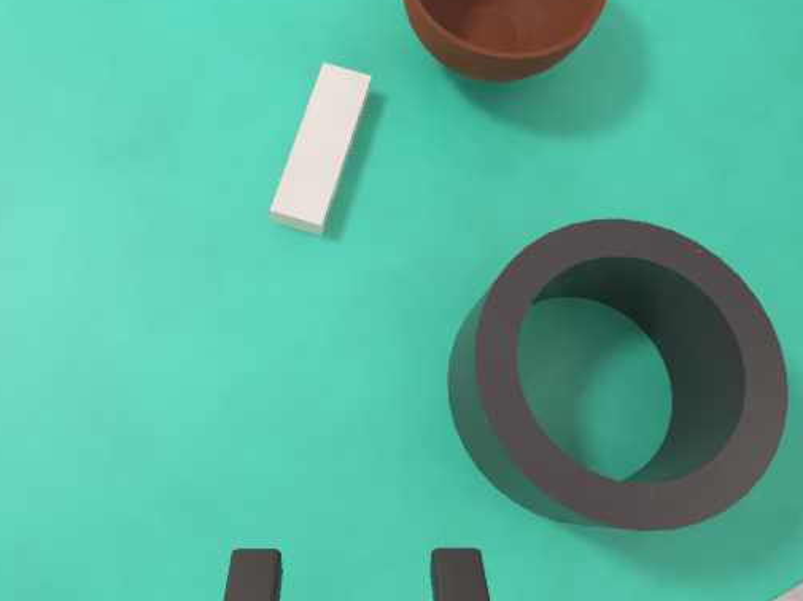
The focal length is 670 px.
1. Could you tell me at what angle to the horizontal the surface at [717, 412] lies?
around 90 degrees
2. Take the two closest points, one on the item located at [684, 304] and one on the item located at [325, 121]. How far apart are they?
around 6.8 cm
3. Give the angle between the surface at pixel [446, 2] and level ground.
around 39 degrees
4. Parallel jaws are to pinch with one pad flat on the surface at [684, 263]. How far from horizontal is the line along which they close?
around 90 degrees
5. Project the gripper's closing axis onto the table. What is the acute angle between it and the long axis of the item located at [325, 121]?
around 73 degrees
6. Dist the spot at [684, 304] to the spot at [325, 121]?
around 15.7 cm
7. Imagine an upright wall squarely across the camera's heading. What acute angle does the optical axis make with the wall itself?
around 18 degrees
